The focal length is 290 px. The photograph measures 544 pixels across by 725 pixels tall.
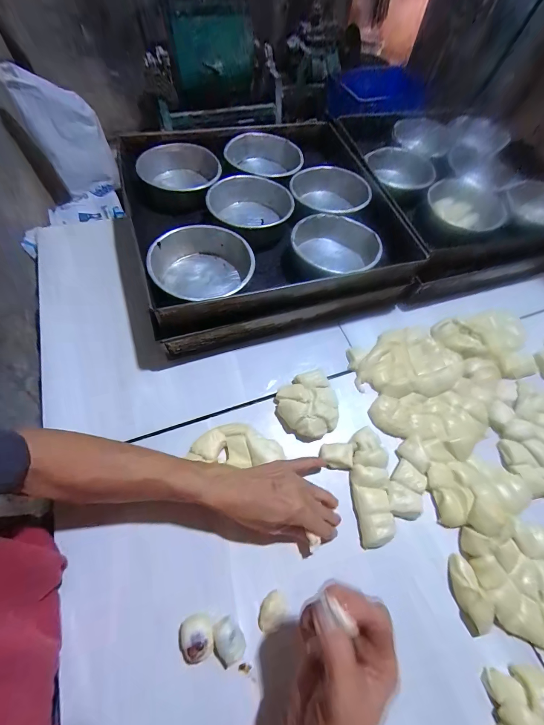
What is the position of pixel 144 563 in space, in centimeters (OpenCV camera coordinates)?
(-16.4, 25.8, 37.7)

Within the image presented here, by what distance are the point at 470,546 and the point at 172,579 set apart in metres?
0.386

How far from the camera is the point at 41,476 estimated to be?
28.8 cm

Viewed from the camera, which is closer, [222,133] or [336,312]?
[336,312]

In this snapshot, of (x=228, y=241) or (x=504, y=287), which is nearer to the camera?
(x=228, y=241)

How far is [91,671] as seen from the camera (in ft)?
1.027

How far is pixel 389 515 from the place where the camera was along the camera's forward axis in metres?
0.383

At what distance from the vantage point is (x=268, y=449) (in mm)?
416

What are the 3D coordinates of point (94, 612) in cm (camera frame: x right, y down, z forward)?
(-20.5, 29.0, 34.0)

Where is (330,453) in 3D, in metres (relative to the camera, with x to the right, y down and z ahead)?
(0.082, 0.129, 0.413)

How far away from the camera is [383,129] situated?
0.721 m

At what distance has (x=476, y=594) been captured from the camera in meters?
0.345

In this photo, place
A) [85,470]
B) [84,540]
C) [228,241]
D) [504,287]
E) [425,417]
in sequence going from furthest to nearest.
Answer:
[504,287], [228,241], [425,417], [84,540], [85,470]

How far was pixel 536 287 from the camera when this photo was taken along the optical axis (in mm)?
636

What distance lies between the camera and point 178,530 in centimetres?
40.4

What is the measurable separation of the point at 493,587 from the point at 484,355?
346mm

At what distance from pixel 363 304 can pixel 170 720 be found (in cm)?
60.0

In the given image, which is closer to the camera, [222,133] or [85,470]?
[85,470]

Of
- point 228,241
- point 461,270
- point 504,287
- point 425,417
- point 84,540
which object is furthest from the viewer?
point 504,287

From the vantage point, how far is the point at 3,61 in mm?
1263

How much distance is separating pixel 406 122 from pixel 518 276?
48.0 centimetres

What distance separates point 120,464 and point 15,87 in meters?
1.794

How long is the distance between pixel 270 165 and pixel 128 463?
68.1 cm
